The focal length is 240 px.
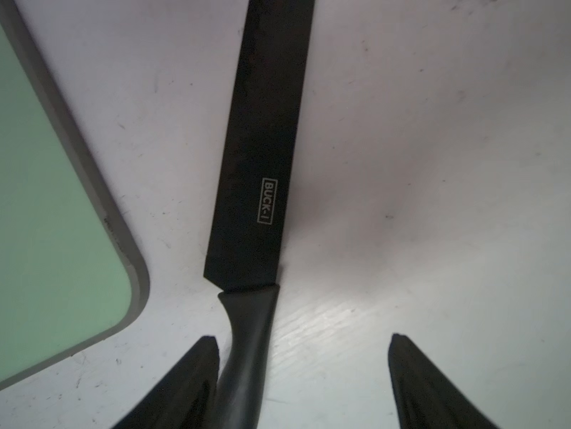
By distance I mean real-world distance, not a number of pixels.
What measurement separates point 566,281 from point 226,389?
0.20 meters

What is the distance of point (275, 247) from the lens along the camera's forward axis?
0.14m

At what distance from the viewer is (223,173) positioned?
0.14 metres

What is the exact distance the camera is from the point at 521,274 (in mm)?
125

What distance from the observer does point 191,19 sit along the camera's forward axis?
0.14m

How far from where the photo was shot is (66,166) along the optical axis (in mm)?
149

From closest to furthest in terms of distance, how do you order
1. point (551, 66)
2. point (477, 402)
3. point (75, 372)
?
point (551, 66) < point (477, 402) < point (75, 372)

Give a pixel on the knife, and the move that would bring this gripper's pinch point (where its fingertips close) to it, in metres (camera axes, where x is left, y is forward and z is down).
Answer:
(259, 167), offset (0.021, 0.044, -0.075)

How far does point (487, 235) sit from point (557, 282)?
4.6cm

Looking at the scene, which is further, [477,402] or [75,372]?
[75,372]

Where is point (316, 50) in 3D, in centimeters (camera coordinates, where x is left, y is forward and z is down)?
(-1.7, 12.9, -8.3)

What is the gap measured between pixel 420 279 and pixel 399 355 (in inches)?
2.45

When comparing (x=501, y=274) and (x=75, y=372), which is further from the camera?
(x=75, y=372)

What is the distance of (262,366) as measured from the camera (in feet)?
0.48

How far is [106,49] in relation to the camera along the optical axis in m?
0.14

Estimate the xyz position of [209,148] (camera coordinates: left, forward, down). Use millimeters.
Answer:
(44, 142, -36)

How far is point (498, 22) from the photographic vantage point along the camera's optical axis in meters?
0.12

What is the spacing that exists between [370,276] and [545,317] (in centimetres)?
10.0
